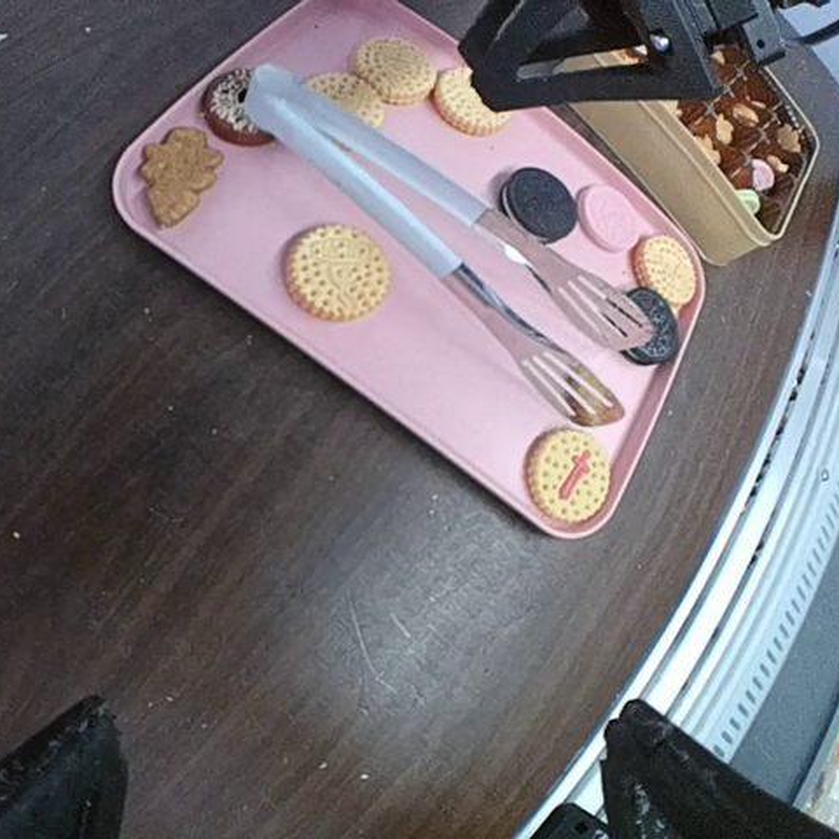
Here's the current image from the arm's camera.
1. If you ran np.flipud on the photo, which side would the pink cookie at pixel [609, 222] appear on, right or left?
right
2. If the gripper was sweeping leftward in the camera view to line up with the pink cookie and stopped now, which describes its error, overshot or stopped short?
overshot
